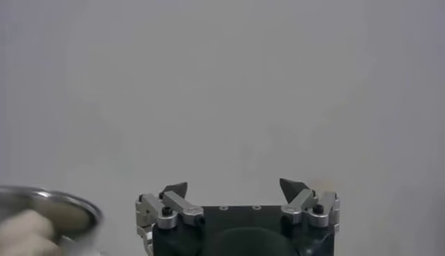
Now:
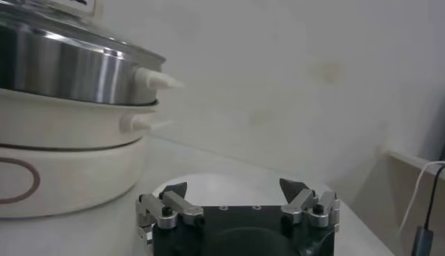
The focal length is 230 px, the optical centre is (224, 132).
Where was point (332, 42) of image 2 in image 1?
[311, 151]
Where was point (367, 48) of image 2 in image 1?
[352, 154]
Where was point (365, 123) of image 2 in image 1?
[370, 240]
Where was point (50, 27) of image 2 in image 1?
out of view
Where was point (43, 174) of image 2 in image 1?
out of view
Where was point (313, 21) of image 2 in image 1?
[288, 131]
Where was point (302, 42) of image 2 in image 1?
[279, 153]
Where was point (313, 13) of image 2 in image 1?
[286, 124]
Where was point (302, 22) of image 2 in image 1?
[276, 134]
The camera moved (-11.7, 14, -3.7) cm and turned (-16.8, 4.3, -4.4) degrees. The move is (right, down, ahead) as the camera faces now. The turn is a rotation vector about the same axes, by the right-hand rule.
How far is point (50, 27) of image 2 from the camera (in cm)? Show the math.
Same point in image 1: out of view, so can't triangulate
Depth by eye: about 21.4 cm
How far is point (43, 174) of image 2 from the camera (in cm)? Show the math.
Same point in image 1: out of view, so can't triangulate
Depth by eye: about 24.8 cm
